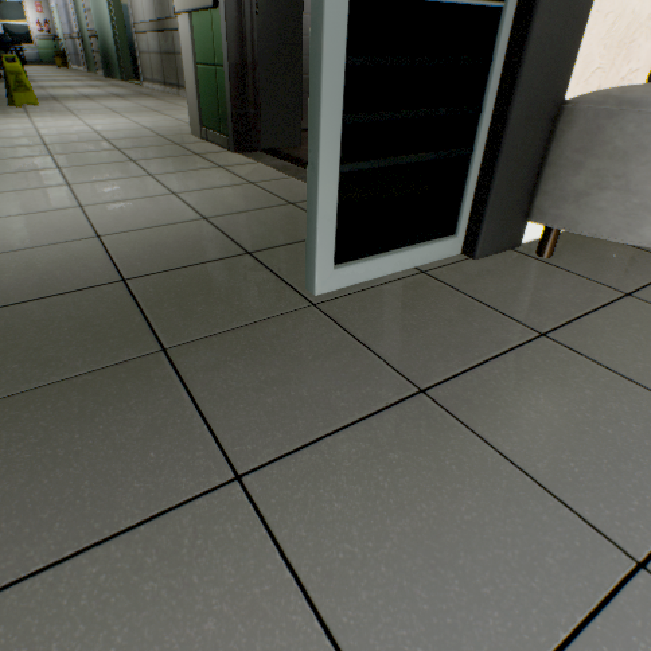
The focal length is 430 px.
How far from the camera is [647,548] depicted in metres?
0.78

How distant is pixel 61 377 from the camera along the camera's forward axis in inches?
42.0

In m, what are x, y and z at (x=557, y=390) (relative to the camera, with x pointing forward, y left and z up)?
(1.12, -0.58, -0.16)

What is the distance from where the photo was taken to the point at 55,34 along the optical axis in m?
18.1

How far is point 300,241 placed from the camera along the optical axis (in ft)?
6.23

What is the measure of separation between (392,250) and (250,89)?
2.38 metres

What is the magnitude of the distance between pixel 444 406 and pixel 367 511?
13.9 inches

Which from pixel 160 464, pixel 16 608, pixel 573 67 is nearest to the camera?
pixel 16 608

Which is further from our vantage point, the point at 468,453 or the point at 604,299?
the point at 604,299

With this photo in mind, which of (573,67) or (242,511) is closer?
(242,511)

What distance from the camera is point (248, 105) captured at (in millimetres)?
3298

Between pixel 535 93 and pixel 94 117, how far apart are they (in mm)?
5226

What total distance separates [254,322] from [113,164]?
2426mm

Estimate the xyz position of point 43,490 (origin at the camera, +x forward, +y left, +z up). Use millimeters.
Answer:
(796, 539, -314)

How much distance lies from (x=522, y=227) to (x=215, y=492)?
1.66 m

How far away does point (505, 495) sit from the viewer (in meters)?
0.85

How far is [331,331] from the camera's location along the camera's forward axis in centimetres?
130

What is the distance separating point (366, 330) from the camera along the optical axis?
4.32 feet

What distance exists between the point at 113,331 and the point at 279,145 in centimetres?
284

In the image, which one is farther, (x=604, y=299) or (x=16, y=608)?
(x=604, y=299)

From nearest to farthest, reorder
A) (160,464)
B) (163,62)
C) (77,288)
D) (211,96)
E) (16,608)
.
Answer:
(16,608), (160,464), (77,288), (211,96), (163,62)

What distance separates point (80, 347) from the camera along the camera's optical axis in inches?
46.2

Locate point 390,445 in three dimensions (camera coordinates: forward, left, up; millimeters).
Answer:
(938, -137, -258)
